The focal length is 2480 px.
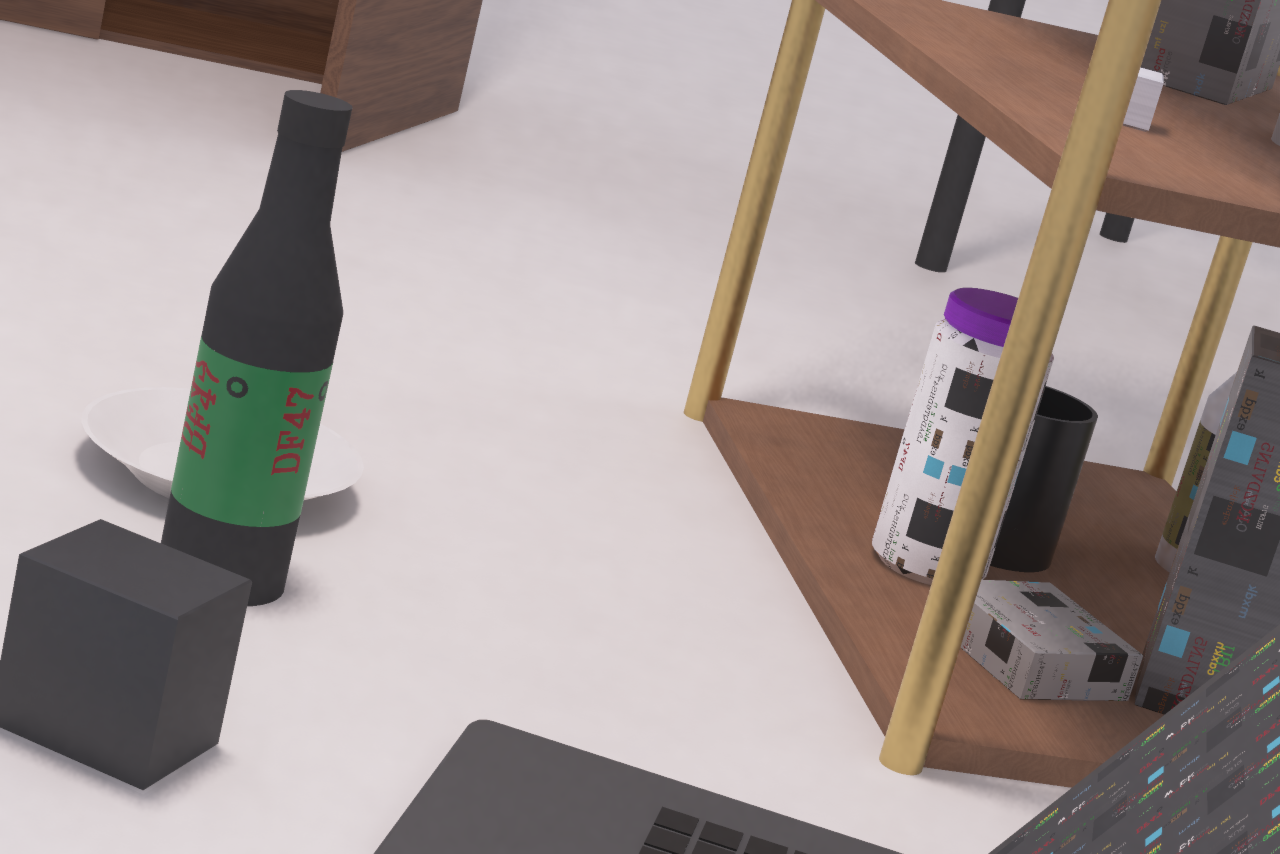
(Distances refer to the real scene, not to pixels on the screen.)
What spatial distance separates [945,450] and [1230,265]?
37.0cm

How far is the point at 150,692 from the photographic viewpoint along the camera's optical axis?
940 millimetres

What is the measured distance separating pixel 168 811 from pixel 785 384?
805 mm

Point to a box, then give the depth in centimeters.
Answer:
(120,651), 94.1 centimeters

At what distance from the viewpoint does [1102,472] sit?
161.0cm

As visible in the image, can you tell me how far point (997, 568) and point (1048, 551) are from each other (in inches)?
1.31

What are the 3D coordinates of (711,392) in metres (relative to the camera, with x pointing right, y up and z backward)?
(0.045, 0.022, -1.549)

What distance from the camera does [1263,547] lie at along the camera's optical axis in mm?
1205

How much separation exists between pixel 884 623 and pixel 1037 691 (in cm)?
9.1

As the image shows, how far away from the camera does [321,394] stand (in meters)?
1.116

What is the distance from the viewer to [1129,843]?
0.901 m

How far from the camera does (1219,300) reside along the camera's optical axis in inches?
62.61

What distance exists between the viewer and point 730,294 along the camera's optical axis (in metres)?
1.528

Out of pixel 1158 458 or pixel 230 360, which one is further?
pixel 1158 458

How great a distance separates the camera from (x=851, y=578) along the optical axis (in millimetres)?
1313

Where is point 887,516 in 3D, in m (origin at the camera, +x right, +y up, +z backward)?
(0.133, -0.048, -1.338)

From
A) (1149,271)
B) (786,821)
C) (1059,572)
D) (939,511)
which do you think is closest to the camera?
(786,821)

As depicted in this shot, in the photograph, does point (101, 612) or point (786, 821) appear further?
point (786, 821)
